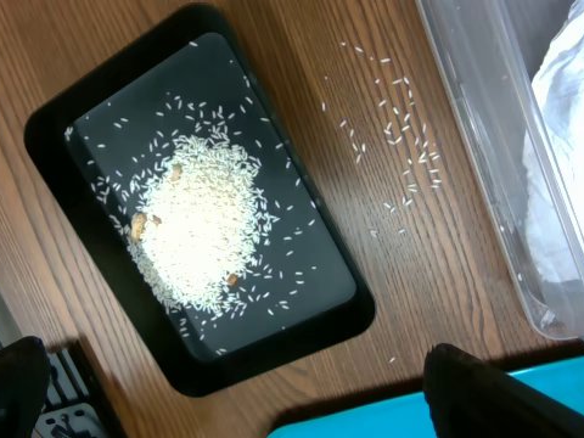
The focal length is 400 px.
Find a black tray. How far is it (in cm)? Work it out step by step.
Position in the image: (184, 65)
Edge pixels: (113, 59), (275, 365)
Apparent size = √((275 - 113)² + (365 - 59)²) = 346 px
Real size ≈ 28.7 cm
Distance = focal length · real size / apparent size = 400 · 28.7 / 346 = 33.2 cm
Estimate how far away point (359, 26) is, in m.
0.289
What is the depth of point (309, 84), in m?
0.304
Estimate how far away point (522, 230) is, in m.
0.292
